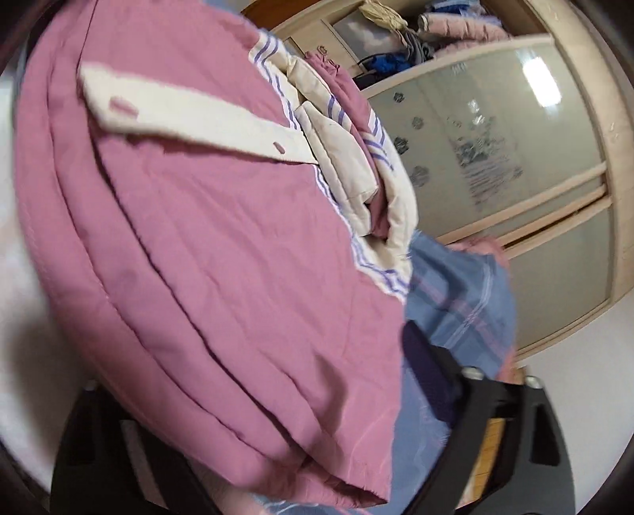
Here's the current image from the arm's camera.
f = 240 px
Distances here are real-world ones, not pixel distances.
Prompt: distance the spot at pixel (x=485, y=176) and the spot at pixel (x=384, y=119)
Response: The actual distance between the spot at pixel (x=485, y=176) and the spot at pixel (x=384, y=119) is close to 55.8 centimetres.

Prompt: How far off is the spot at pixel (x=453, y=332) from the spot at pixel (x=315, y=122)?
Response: The distance separating the spot at pixel (x=315, y=122) and the spot at pixel (x=453, y=332) is roughly 66.1 centimetres.

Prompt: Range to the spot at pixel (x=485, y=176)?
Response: The camera sees the spot at pixel (x=485, y=176) at a depth of 89.6 centimetres.

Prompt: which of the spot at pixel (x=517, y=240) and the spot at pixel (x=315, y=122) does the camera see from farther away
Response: Of the spot at pixel (x=517, y=240) and the spot at pixel (x=315, y=122), the more remote from the camera is the spot at pixel (x=517, y=240).

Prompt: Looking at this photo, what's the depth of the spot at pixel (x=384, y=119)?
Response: In this image, the depth of the spot at pixel (x=384, y=119) is roughly 96.1 centimetres.

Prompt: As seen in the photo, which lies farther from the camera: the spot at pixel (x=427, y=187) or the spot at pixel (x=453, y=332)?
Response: When the spot at pixel (x=427, y=187) and the spot at pixel (x=453, y=332) are compared by camera distance, the farther is the spot at pixel (x=427, y=187).

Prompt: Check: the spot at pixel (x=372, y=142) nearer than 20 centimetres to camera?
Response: nope

